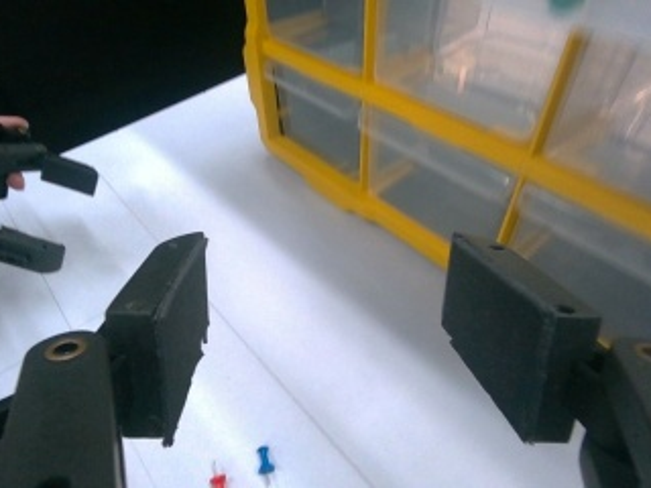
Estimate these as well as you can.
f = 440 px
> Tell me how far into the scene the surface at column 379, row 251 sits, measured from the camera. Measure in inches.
I'd estimate 14.3 inches.
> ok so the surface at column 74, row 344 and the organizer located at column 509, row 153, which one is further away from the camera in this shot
The organizer located at column 509, row 153.
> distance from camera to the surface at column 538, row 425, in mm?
79 millimeters from the camera.
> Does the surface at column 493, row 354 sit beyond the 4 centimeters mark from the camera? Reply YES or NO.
YES
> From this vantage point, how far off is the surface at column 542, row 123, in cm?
That's 22.8 centimeters.
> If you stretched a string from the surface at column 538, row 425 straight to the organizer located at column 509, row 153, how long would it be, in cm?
Around 19.7 centimeters.
